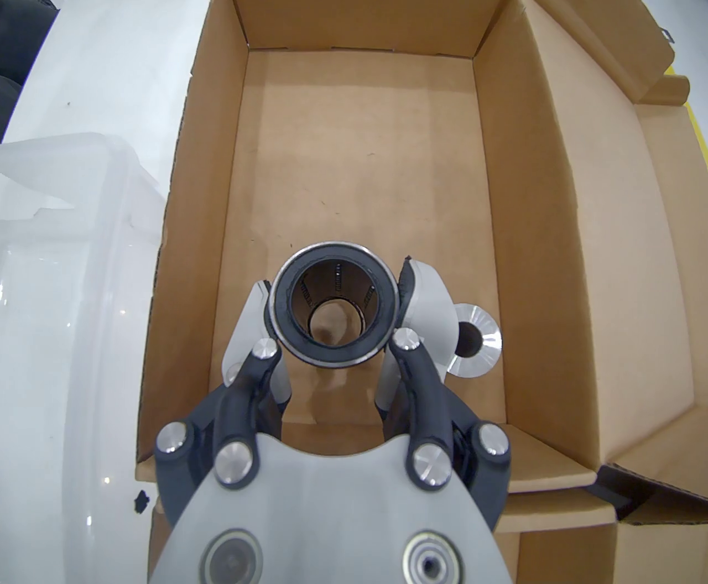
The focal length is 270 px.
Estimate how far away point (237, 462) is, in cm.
5.6
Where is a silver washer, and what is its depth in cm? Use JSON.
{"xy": [486, 339], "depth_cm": 13.4}
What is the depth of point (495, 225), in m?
0.198
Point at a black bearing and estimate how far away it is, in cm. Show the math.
Location: (286, 309)
Opposite edges: (268, 304), (399, 304)
Apparent size = 399 - 268 = 131 px
Real size ≈ 5.1 cm
Depth = focal length × real size / apparent size = 270 × 5.1 / 131 = 10.5 cm
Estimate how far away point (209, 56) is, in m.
0.163
